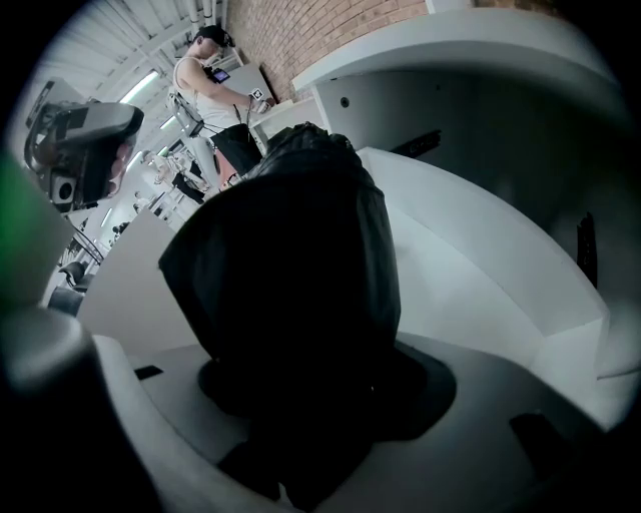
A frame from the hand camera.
Is the point at <420, 324> nearer the camera than the point at <275, 129>, or is it the reverse?
Answer:
point at <420, 324>
Estimate the camera's range to the point at <451, 258>. Use meters. Leave out the unit.
Answer:
0.156
The point at <404, 252> or the point at <412, 325>: which one is nearer the camera?
Answer:
point at <412, 325>
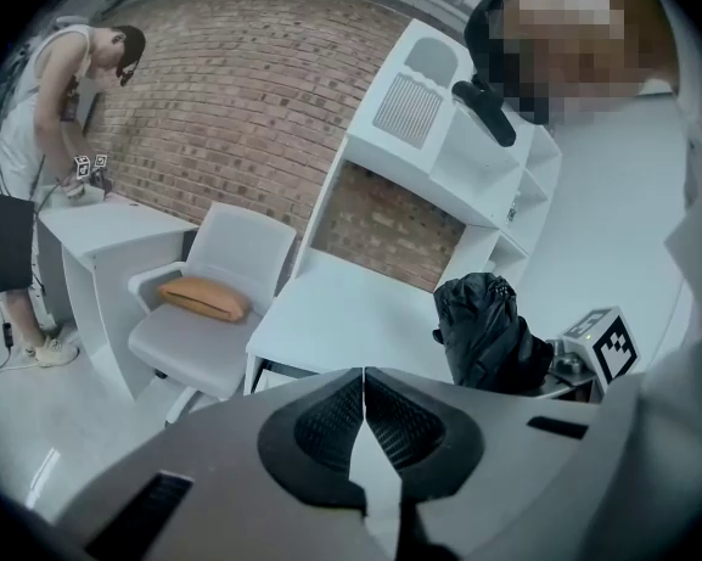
Is the point at <499, 368> nearer the camera than the point at <368, 271>, or is it the reverse?
Answer:
point at <499, 368>
Estimate the camera's range to the point at <425, 222>. Use meters. Leave out the unit.
Answer:
0.890
The point at <434, 362> or the point at <235, 214>: which one is nearer the camera?
Answer:
point at <434, 362>
